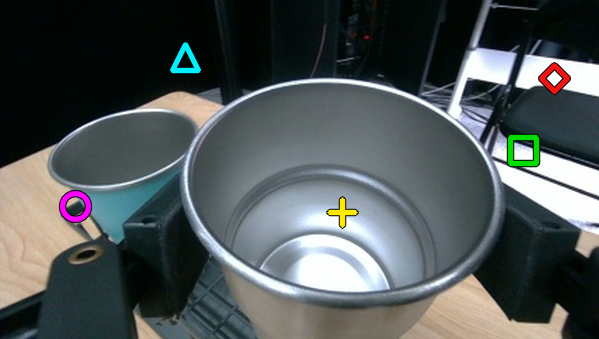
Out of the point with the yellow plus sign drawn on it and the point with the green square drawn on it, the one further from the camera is the point with the green square drawn on it.
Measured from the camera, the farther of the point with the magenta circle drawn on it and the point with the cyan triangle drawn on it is the point with the cyan triangle drawn on it.
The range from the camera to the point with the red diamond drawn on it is 1333 mm.
